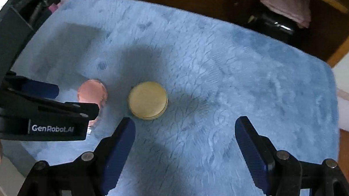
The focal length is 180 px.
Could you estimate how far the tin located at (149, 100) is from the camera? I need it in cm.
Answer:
22.6
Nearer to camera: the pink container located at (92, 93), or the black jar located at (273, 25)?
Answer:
pink container
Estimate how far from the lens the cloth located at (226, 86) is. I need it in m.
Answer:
0.258
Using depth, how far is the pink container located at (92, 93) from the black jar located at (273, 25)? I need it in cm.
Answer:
81.8
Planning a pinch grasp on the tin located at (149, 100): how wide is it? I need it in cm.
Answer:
5.5
